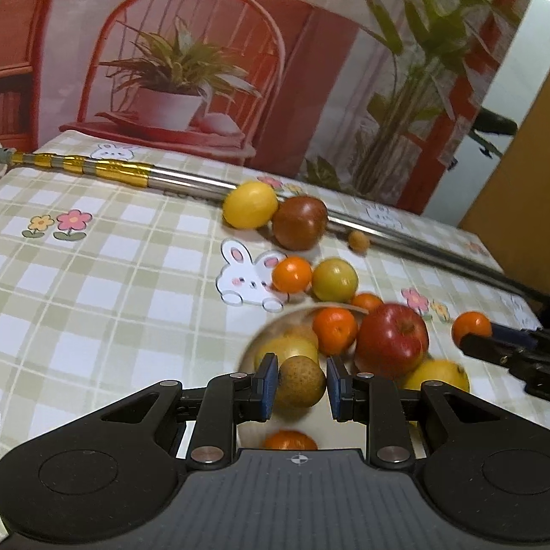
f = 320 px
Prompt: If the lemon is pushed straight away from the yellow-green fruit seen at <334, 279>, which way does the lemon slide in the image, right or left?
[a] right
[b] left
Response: b

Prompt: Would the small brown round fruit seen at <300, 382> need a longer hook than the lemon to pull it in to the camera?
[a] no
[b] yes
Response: a

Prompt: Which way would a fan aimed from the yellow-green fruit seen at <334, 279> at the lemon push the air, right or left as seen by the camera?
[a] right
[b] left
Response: b

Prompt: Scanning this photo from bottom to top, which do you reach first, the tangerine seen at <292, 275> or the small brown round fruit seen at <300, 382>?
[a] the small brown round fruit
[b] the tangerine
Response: a

